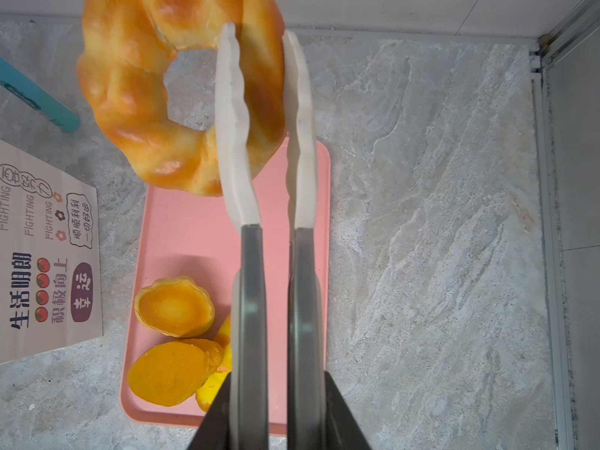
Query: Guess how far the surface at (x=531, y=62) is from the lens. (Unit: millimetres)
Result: 461 millimetres
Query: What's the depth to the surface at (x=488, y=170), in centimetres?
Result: 40.7 centimetres
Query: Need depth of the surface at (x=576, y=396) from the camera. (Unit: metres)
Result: 0.383 metres
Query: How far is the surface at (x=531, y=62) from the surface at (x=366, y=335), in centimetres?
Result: 48.6 centimetres
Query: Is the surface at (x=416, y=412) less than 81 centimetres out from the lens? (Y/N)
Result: Y
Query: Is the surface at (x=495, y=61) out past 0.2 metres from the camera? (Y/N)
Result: Y
